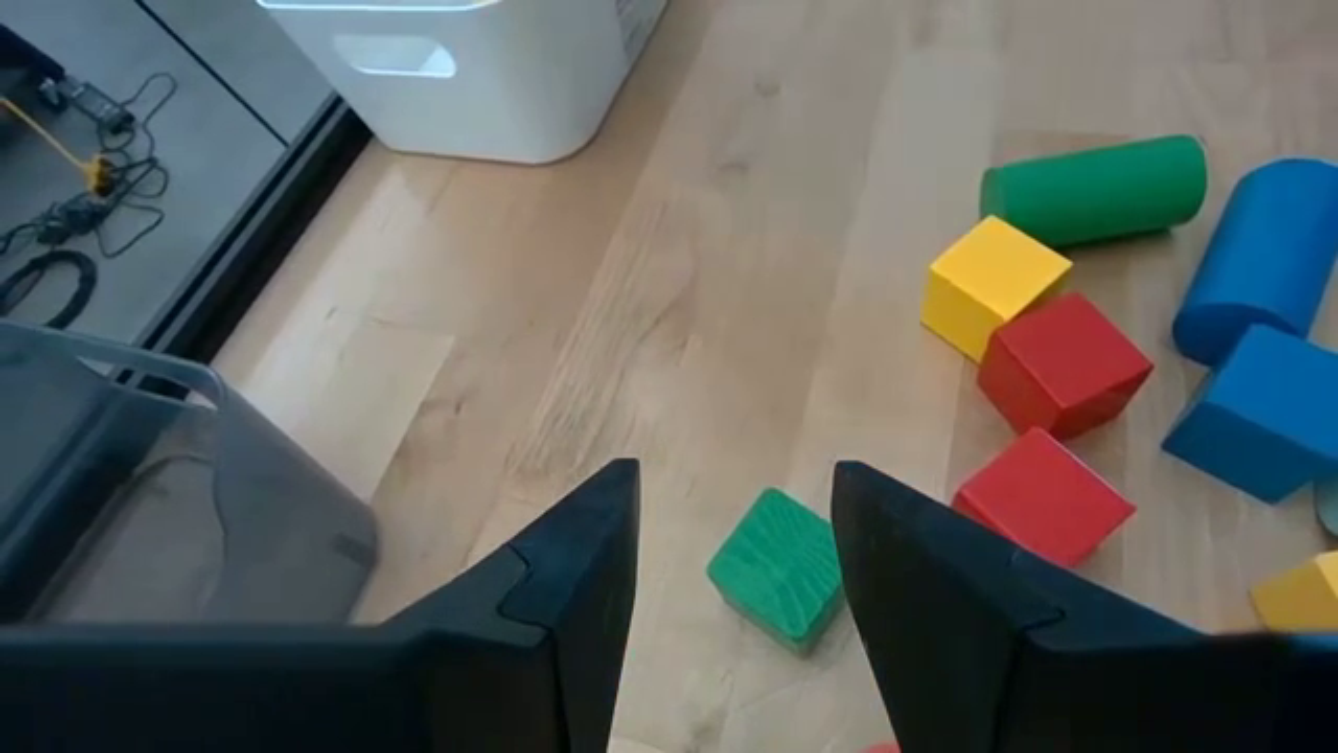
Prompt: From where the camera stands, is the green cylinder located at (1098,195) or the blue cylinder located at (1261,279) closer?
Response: Looks like the blue cylinder.

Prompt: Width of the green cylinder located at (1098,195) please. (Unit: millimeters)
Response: Something like 28 millimeters.

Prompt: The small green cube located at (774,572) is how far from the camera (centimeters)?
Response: The depth is 17 centimeters.

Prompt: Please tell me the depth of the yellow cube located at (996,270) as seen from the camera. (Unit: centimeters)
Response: About 20 centimeters from the camera.

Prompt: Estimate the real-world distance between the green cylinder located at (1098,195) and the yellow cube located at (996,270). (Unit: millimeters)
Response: That's roughly 49 millimeters.

